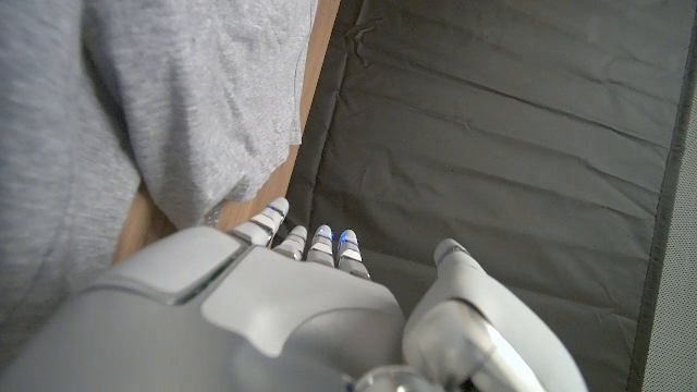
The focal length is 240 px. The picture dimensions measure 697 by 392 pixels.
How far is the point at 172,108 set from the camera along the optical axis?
0.097m

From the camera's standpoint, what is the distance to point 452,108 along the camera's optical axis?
0.508 metres

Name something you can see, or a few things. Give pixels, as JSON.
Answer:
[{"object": "shorts", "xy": [142, 120]}]

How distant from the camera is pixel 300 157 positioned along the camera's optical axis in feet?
1.575

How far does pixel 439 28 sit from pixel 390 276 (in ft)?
1.628

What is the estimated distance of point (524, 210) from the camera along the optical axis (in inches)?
19.71

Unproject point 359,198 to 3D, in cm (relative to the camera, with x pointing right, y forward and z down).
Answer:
(3.1, 47.9, -0.6)

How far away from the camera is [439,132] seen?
50.2 centimetres

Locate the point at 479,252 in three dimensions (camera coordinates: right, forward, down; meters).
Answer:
(0.273, 0.487, 0.093)

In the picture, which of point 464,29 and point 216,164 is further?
point 464,29

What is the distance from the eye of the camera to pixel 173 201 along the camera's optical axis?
0.122 metres

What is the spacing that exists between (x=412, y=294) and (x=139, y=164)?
1.530 feet

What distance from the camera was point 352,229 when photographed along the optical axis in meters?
0.473

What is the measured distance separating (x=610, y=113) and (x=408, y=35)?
1.541 feet

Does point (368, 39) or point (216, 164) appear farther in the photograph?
point (368, 39)

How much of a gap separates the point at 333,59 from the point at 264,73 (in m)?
0.351

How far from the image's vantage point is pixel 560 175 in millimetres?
512
